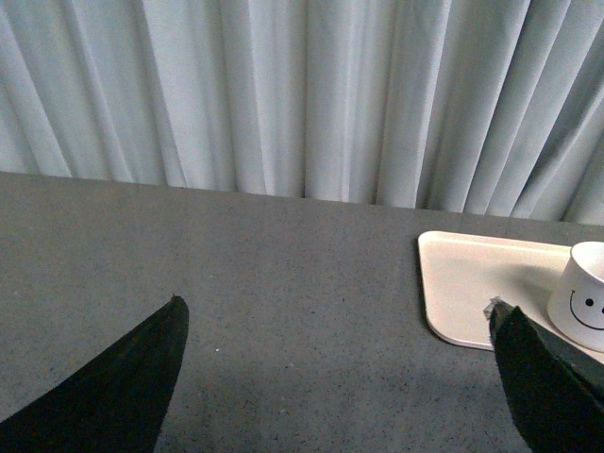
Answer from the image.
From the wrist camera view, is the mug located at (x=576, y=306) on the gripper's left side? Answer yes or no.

no

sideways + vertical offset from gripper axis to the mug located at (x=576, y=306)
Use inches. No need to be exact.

11 right / 8 down

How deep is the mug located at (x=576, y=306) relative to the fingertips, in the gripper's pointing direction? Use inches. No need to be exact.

9

